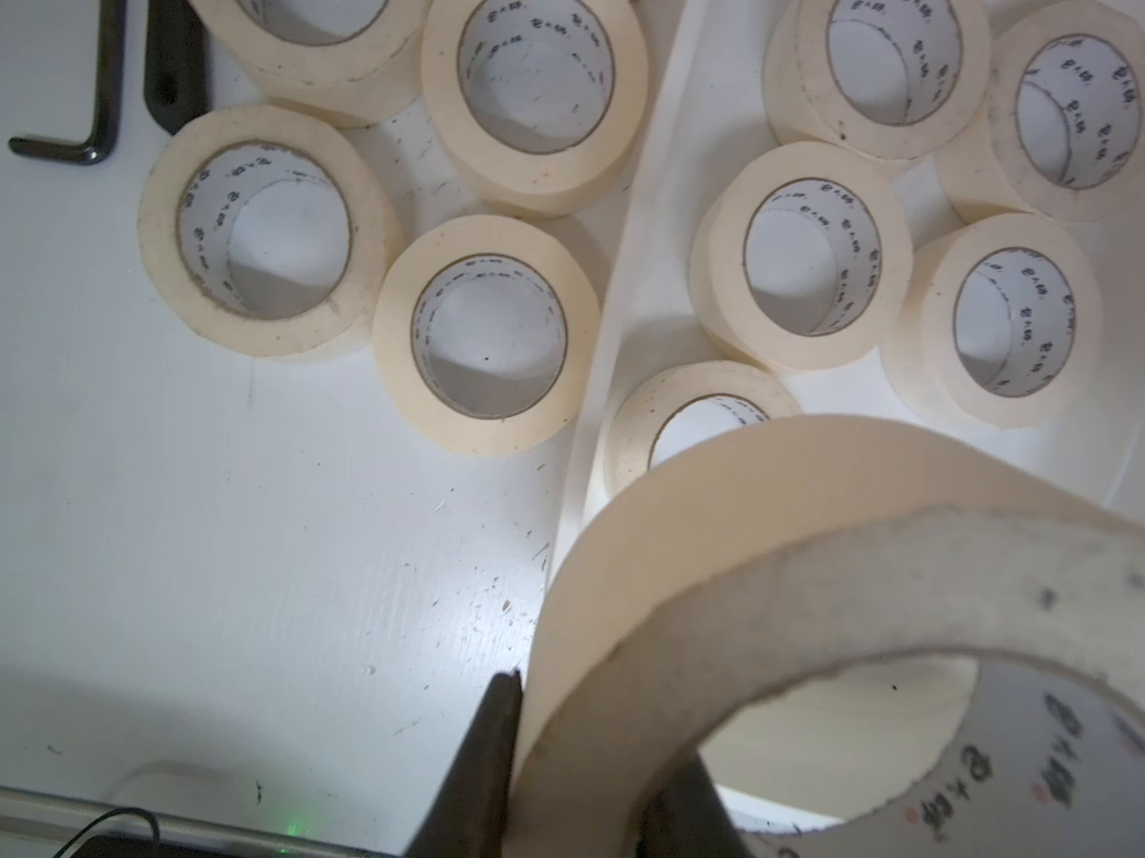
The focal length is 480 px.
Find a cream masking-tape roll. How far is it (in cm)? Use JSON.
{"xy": [269, 227], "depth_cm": 26.8}
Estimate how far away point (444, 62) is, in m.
0.242
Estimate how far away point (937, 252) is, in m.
0.276
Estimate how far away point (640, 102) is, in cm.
25.1
